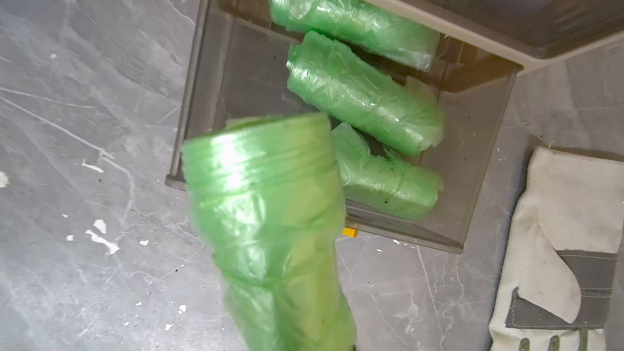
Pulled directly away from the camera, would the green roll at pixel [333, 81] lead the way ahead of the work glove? No
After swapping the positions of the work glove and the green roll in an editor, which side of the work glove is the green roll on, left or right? Right
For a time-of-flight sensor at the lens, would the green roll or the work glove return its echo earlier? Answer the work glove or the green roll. The green roll
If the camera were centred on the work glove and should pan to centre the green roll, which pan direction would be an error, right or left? Right
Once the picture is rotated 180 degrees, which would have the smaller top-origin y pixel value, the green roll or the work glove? The work glove
